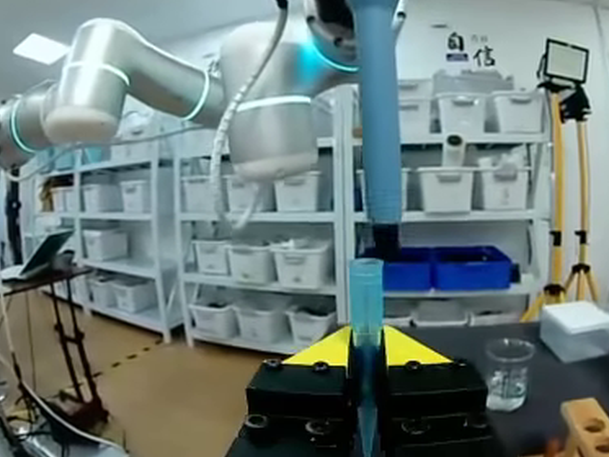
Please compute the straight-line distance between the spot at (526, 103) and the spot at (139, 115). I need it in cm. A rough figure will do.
279 centimetres
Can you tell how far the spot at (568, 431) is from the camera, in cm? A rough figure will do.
26 centimetres
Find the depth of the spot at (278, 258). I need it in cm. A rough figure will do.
194 centimetres
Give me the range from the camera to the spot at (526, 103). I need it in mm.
1475 millimetres
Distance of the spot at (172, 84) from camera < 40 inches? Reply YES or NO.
YES
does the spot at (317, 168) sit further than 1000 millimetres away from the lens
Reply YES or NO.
YES
